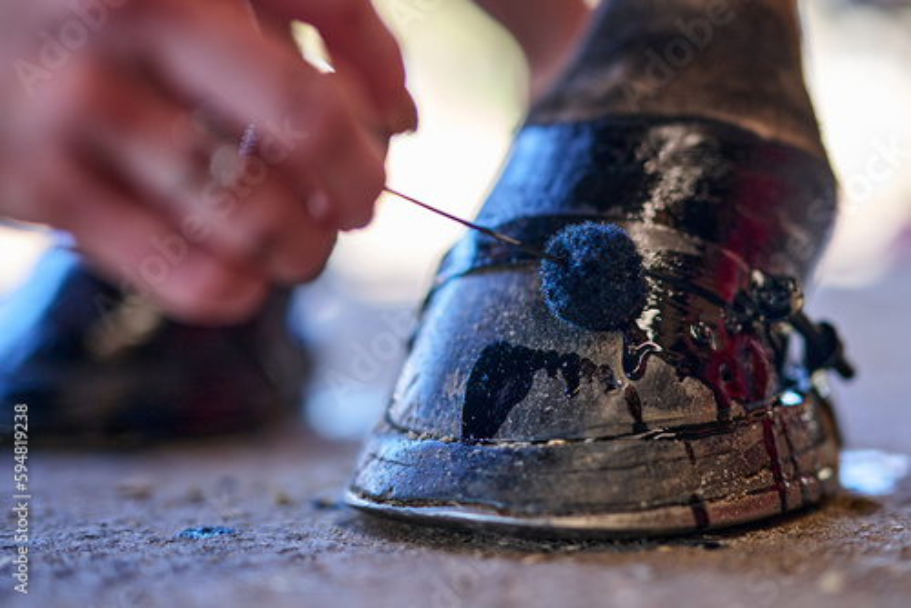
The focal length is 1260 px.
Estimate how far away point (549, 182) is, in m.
0.394
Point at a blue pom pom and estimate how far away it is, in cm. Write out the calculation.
Pixel: (594, 277)
Edge pixels: (569, 226), (620, 326)
Size in the image = √((620 - 569)² + (326 - 226)²) = 112 px
True size ≈ 3.1 cm
Distance = focal length · true size / size in the image = 1260 · 3.1 / 112 = 34.9 cm
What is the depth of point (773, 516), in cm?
35.6
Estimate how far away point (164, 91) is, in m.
0.366
